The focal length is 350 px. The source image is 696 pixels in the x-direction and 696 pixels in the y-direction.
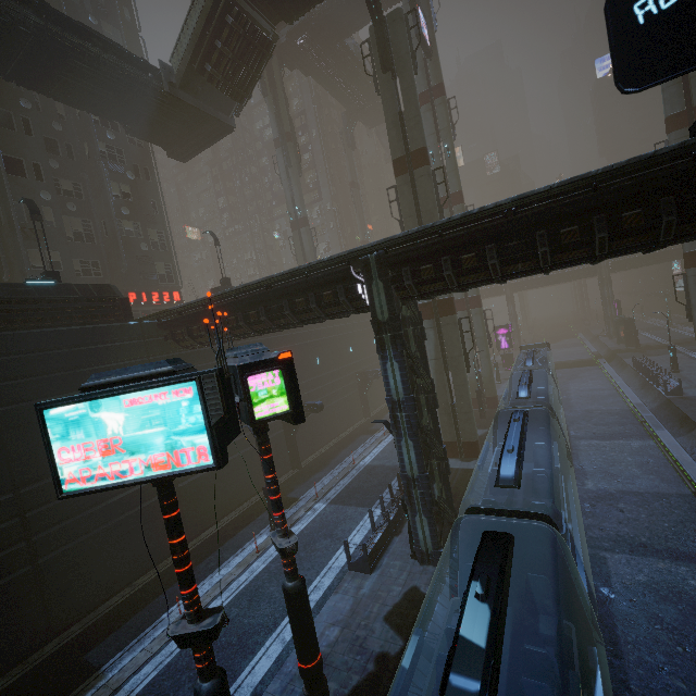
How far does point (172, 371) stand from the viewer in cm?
554

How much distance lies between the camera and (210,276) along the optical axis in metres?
71.2

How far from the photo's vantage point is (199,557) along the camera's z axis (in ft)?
55.7

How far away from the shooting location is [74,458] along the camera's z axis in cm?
532

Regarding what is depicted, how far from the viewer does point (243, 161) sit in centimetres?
6481

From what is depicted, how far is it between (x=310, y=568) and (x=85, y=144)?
33483mm

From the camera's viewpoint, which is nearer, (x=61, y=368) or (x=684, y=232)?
(x=684, y=232)

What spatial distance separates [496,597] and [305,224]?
3707cm

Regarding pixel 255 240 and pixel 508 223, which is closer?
pixel 508 223

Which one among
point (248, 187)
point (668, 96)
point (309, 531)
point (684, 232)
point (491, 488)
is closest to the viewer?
point (684, 232)

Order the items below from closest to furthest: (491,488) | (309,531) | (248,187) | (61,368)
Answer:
(491,488), (61,368), (309,531), (248,187)

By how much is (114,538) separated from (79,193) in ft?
83.4

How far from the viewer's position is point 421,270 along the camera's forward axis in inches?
454

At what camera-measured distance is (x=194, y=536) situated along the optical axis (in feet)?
62.4

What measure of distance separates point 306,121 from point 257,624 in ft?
214

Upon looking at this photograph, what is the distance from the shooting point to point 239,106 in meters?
25.6

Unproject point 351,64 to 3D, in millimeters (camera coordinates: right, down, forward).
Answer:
(472, -35157, 43188)

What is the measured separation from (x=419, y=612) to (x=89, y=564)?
45.0 ft

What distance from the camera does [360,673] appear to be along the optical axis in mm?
9773

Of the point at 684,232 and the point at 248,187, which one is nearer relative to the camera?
the point at 684,232

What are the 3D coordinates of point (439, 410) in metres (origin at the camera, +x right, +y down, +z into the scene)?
(5.92, 4.03, 22.41)

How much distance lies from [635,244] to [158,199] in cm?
3577

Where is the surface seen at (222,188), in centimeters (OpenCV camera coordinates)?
(-2461, -3122, 6819)
